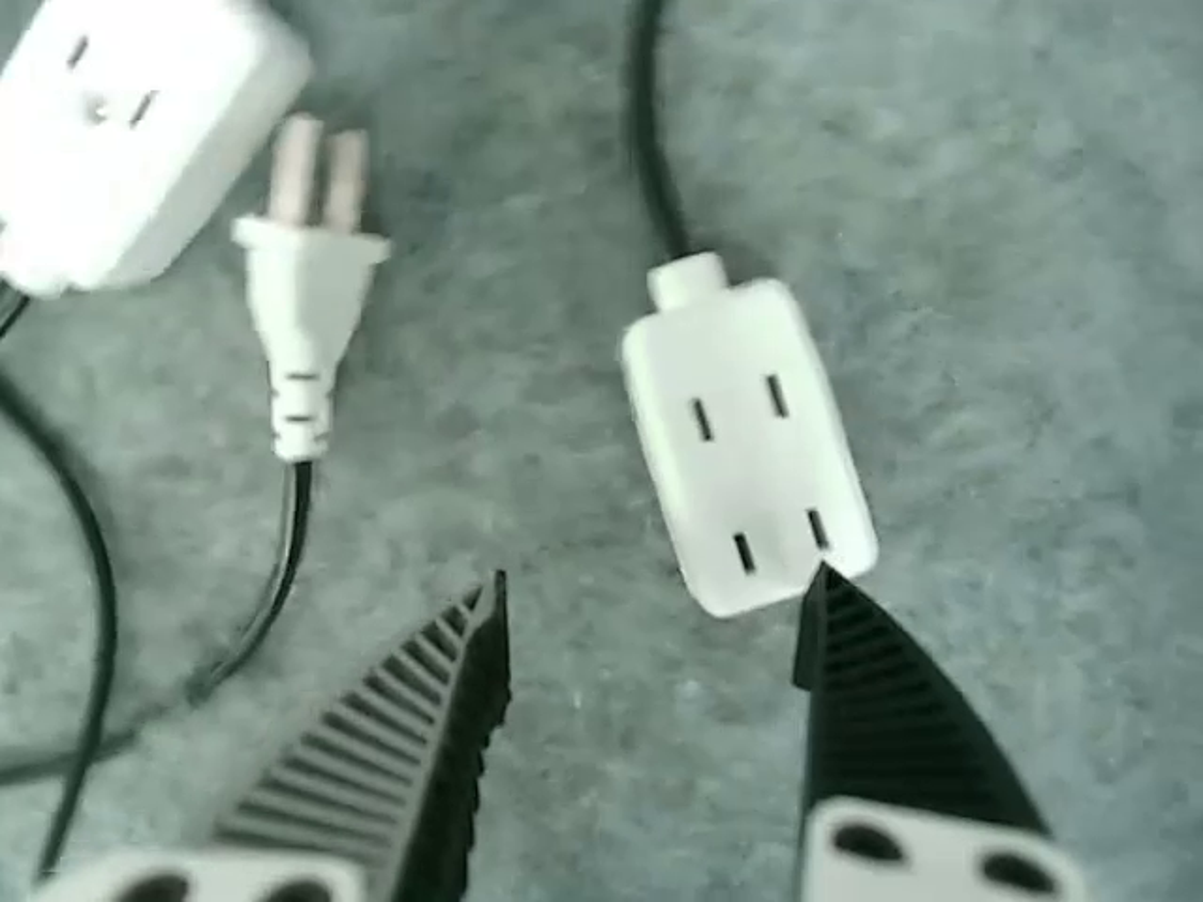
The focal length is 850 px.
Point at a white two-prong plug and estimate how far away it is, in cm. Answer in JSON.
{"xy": [311, 273], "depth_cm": 13.1}
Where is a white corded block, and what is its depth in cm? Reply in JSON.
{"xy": [140, 104], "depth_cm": 12.3}
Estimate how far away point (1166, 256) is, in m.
0.146
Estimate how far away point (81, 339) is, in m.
0.151
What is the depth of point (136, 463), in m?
0.155
